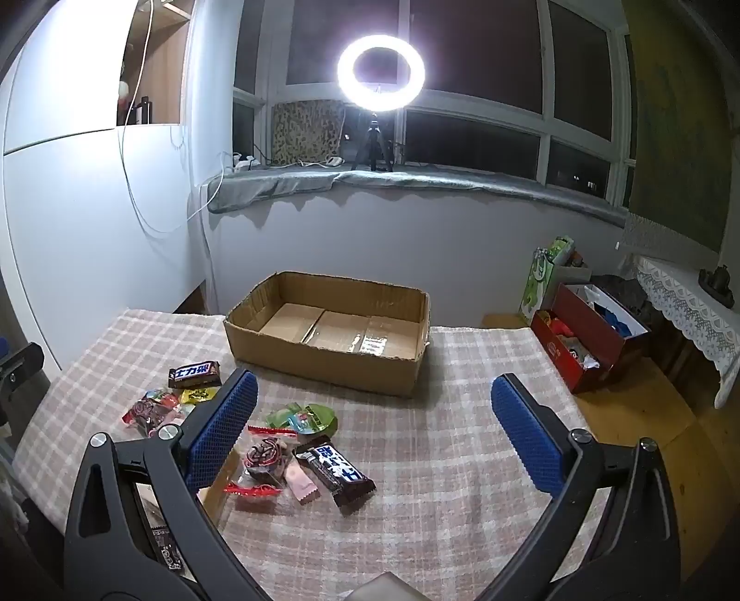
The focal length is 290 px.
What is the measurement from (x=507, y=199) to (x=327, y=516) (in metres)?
0.861

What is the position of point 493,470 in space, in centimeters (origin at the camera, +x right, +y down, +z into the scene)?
(12.3, 17.8, 22.5)

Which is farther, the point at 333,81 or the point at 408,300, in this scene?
the point at 333,81

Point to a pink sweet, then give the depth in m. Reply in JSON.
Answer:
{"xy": [303, 483], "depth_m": 0.211}

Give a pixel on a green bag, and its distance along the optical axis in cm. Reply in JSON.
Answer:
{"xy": [544, 278], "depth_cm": 78.5}

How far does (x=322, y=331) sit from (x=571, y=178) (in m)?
1.838

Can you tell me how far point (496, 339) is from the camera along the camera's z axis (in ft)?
1.385

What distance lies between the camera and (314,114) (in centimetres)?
120.1

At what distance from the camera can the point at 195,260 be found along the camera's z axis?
2.582 ft

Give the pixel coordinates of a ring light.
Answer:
[380,73]

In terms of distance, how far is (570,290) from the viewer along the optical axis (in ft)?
2.318

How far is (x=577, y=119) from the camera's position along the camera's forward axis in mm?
1195

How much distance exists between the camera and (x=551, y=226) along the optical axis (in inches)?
30.96

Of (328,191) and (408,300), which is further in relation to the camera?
(328,191)

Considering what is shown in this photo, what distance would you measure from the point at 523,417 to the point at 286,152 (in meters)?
1.468

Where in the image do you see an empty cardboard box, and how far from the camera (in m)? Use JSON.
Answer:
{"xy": [333, 333], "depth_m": 0.424}

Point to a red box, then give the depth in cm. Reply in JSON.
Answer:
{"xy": [588, 338], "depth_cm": 62.7}

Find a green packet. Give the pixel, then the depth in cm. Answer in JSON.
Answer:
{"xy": [303, 416], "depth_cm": 27.1}

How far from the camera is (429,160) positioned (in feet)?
4.574

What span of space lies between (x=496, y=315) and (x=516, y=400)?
3.082ft

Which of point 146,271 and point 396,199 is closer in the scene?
point 146,271

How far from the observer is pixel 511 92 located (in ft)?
3.889

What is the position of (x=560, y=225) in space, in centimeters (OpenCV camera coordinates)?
(63.2, -22.3, 78.2)
